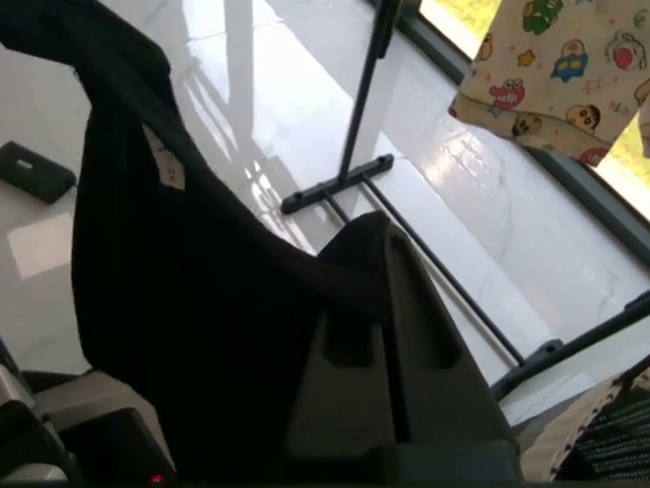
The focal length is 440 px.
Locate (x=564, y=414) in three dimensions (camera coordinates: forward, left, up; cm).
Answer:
(69.3, -38.8, -27.6)

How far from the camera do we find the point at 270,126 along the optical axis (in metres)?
1.40

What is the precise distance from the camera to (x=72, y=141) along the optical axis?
1284 millimetres

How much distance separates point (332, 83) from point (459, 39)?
466mm

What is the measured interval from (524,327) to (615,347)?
253mm

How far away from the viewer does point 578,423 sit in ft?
1.96

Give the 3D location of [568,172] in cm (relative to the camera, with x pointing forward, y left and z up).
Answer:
(134.1, -76.1, 22.2)

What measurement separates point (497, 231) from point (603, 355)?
1.393ft

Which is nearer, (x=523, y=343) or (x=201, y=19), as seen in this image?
(x=523, y=343)

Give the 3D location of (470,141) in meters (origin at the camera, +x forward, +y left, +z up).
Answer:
(1.466, -0.494, 0.345)

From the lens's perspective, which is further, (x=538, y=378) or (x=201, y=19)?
(x=201, y=19)

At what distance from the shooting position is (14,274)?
3.430ft

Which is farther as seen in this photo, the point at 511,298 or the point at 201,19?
the point at 201,19

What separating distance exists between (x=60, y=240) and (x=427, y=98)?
1238 millimetres

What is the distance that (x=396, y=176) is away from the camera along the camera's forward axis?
1338mm

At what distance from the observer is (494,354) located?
1060 mm

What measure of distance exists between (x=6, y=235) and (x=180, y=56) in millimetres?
808

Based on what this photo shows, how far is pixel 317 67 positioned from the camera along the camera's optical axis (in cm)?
156.8

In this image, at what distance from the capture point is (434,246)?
1214 millimetres

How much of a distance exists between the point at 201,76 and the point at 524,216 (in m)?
1.14

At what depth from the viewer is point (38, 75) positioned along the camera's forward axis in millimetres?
1405
